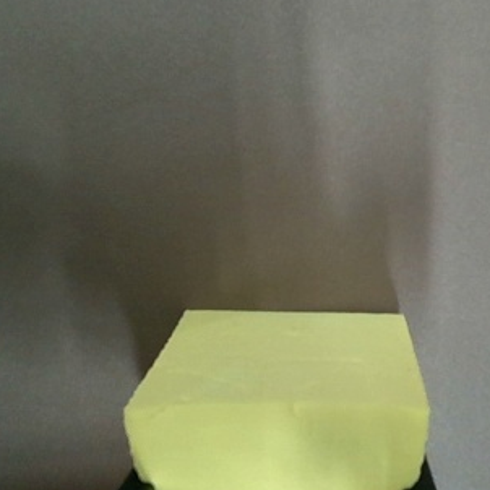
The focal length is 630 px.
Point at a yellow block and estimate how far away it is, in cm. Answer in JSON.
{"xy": [278, 425], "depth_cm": 12.8}
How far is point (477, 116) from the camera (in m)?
0.169
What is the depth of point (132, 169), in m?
0.166
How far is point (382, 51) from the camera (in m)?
0.163
